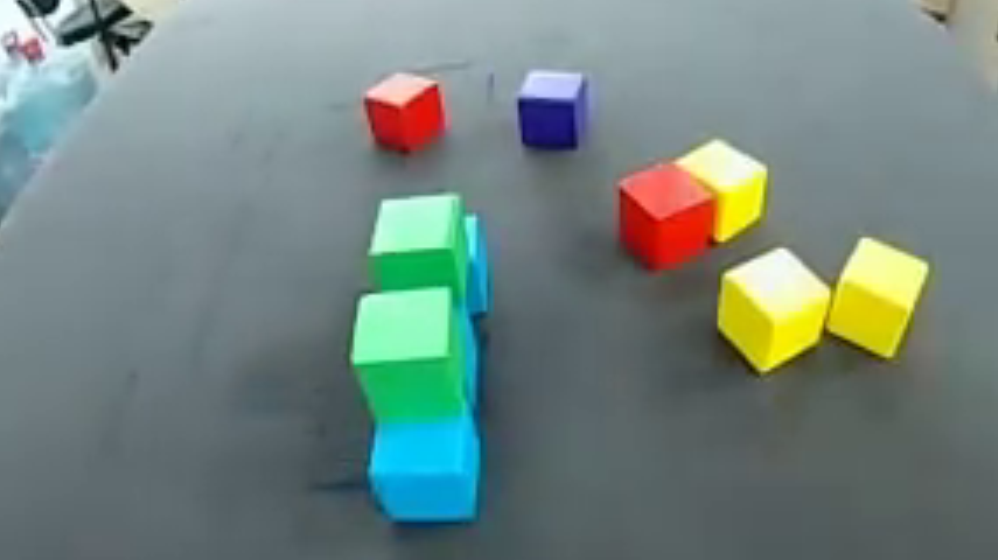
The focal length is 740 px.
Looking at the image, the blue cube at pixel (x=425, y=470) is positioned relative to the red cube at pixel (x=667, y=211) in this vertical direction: down.
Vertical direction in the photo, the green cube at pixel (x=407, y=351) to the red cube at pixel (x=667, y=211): up.
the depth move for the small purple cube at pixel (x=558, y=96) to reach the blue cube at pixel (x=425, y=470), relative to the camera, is closer
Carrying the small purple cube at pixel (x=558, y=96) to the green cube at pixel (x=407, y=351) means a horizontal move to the left in the frame.
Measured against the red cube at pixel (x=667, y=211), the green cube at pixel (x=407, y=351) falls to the left in the image.
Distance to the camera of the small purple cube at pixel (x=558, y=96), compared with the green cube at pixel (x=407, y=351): farther.
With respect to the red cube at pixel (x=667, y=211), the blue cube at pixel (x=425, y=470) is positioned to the left in the frame.
